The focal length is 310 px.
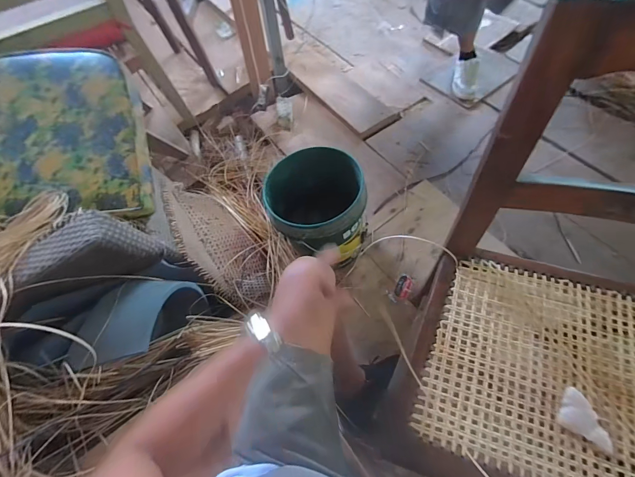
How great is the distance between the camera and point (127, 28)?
3.355 ft

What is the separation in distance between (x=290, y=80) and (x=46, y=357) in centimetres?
141.7

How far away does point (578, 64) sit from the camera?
12.13 inches

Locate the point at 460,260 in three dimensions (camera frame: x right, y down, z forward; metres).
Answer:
(0.278, 0.043, 0.611)

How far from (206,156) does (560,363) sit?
141.4cm

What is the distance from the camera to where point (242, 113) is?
5.377ft

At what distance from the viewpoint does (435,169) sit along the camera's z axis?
1223 millimetres

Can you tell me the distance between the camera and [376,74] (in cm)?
155.2

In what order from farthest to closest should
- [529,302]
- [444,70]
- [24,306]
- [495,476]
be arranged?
1. [444,70]
2. [24,306]
3. [529,302]
4. [495,476]

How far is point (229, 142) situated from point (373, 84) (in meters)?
0.742

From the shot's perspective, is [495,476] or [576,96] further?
[576,96]

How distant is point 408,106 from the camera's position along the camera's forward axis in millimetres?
1417

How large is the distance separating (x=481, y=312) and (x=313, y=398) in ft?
1.084

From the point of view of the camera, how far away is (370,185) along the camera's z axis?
3.966 ft

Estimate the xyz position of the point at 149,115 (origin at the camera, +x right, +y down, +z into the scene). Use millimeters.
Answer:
(-799, -584, 1497)

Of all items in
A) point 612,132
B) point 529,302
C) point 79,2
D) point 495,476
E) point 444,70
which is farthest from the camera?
point 444,70

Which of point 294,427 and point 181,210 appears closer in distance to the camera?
point 294,427

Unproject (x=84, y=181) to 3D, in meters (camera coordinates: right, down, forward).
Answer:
(-0.560, -0.137, 0.756)

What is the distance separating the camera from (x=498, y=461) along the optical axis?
0.465m

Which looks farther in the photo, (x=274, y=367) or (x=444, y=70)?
(x=444, y=70)

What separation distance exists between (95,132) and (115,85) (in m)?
0.129

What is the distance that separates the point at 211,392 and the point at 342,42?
1.843 m

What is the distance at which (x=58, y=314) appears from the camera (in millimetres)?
712
